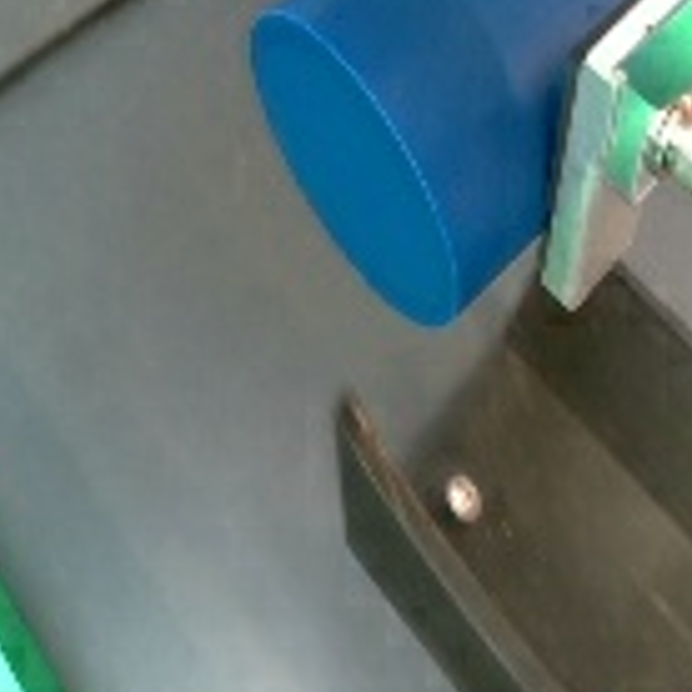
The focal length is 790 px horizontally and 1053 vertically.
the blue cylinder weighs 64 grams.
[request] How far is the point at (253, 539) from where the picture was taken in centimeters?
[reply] 26.2 cm.
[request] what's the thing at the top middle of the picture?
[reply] a blue cylinder
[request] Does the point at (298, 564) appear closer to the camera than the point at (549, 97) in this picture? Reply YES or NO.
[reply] NO.
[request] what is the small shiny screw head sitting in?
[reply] it's in the dark channel-shaped piece, near its open end.
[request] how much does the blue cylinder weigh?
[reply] 64 grams
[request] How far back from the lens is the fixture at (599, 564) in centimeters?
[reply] 24.5 cm.
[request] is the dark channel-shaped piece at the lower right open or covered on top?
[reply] open on top
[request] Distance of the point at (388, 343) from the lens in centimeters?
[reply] 28.6 cm.
